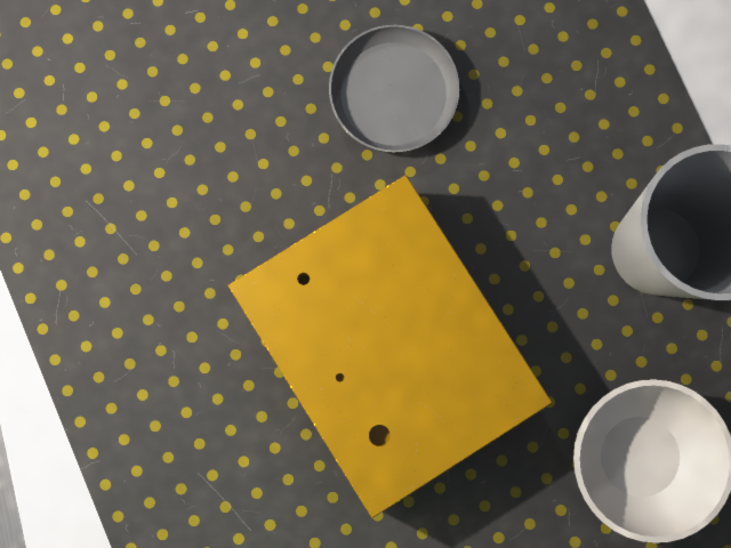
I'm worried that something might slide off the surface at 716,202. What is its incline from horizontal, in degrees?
Around 84°

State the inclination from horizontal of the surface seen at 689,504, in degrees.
Around 58°

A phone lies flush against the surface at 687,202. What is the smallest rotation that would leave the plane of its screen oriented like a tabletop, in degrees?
Around 84°

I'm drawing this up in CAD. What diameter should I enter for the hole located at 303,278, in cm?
Around 0.7 cm

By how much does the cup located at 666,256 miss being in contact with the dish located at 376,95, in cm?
Around 10.8 cm

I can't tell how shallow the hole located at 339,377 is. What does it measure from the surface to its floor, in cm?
Around 0.5 cm

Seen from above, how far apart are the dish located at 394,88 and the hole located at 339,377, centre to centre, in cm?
Around 16.2 cm

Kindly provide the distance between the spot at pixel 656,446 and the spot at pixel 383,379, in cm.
Around 16.1 cm

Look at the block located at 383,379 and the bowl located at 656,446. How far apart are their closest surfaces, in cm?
Around 2.2 cm

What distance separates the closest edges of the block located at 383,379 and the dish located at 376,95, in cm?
Around 2.0 cm

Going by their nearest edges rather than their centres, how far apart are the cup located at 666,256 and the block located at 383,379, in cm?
Around 7.2 cm

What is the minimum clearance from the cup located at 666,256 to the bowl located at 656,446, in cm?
Around 4.4 cm

